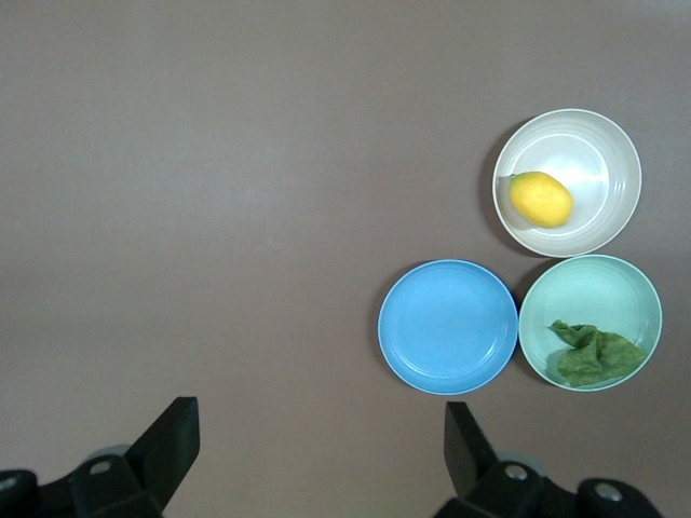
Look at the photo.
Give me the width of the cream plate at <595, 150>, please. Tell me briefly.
That'd be about 20 cm.
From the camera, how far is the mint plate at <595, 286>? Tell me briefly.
I'd say 59 cm.
